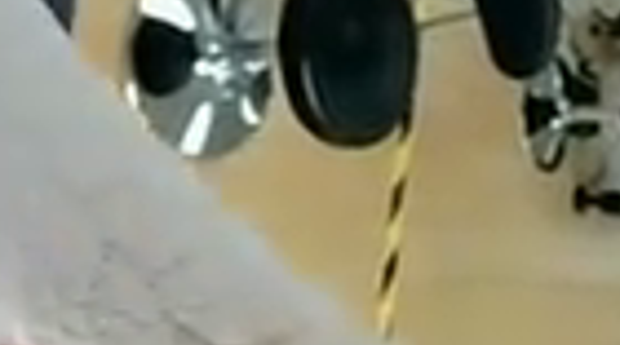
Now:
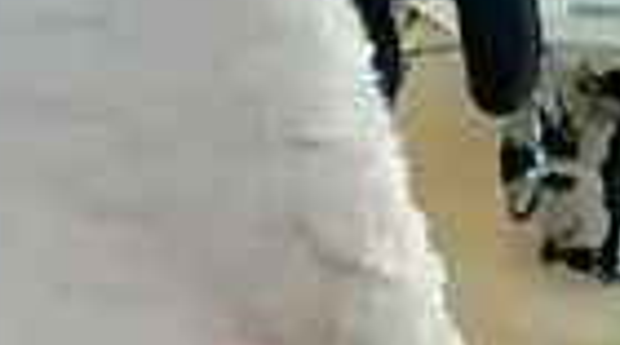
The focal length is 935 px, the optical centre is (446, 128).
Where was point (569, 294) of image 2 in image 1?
[604, 237]
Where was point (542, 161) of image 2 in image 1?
[565, 110]
